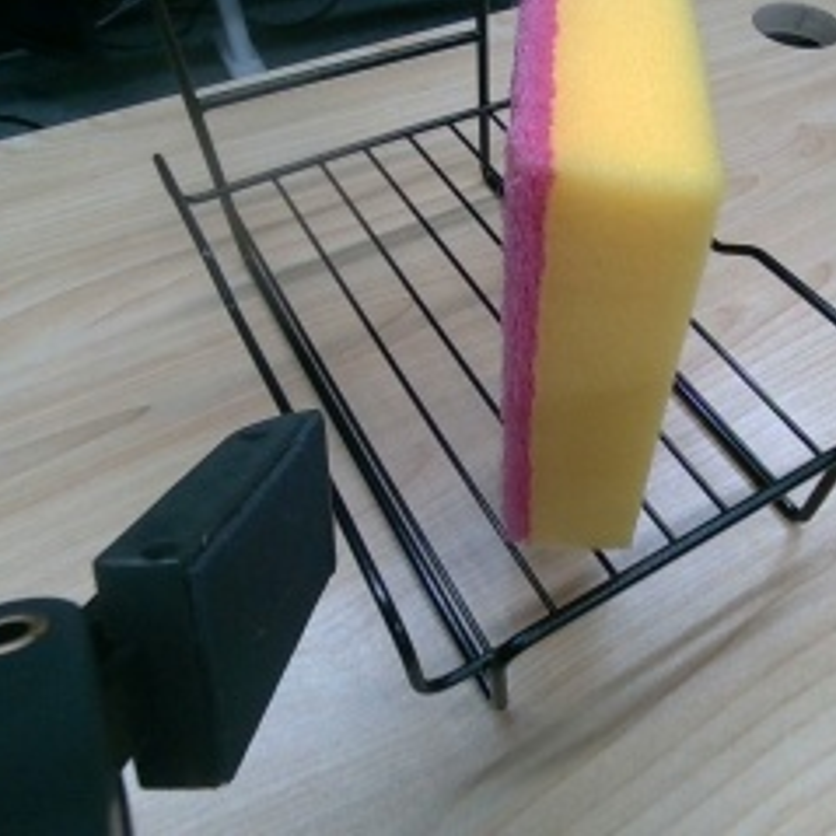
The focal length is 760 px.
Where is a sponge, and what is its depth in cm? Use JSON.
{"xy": [613, 194], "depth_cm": 10.0}
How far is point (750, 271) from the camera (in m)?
0.299
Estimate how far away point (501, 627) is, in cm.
21.1
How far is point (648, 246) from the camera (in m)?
0.106
